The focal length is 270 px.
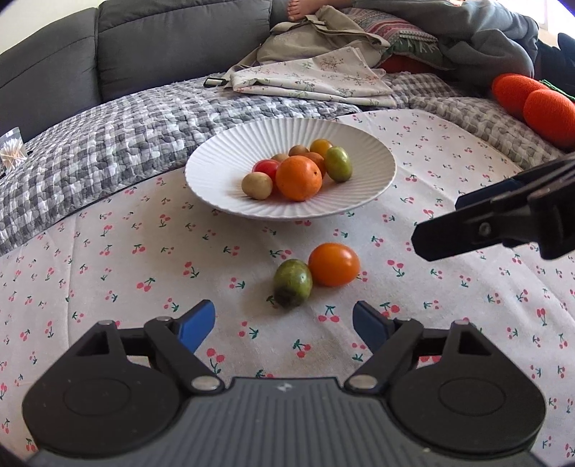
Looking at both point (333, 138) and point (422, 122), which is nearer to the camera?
point (333, 138)

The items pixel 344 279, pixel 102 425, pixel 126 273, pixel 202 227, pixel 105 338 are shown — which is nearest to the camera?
pixel 102 425

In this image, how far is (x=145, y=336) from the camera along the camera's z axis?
0.083 metres

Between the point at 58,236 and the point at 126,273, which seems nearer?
the point at 126,273

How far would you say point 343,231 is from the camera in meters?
0.235

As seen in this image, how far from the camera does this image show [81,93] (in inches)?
21.38

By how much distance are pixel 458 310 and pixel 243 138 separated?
297 mm

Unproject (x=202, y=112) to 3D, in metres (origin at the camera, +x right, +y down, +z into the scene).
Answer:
(-0.121, -0.193, 0.356)

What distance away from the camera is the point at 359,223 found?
0.243 m

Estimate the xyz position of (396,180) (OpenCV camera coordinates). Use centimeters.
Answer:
(13.4, -7.2, 29.1)

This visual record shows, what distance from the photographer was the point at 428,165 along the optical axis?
12.47 inches

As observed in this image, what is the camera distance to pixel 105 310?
0.597ft

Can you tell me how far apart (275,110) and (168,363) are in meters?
0.389

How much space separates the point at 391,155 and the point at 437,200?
0.077 m

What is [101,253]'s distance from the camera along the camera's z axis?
0.229 meters

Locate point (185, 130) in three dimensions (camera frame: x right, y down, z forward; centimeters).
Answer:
(-13.7, -15.5, 33.4)

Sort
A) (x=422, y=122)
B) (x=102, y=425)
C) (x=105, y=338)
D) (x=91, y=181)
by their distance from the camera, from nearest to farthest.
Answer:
1. (x=102, y=425)
2. (x=105, y=338)
3. (x=91, y=181)
4. (x=422, y=122)

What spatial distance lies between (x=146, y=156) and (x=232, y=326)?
0.262 meters

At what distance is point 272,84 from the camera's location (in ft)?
1.278

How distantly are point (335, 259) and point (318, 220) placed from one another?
0.243 ft

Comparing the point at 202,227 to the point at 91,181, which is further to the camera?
the point at 91,181

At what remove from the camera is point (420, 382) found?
55 millimetres

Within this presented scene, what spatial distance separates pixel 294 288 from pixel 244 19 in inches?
34.31
